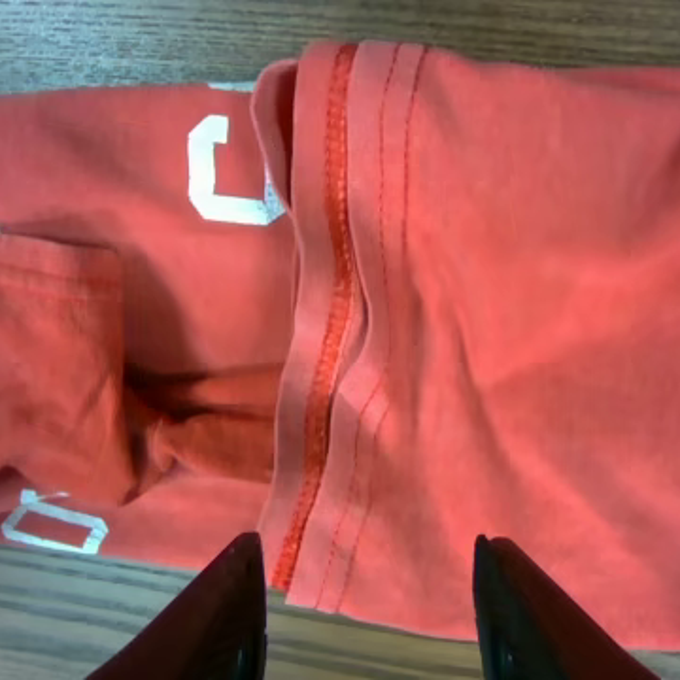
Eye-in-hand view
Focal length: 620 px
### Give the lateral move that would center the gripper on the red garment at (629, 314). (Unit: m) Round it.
right: 0.06 metres

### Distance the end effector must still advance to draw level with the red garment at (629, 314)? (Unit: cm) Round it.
approximately 7 centimetres

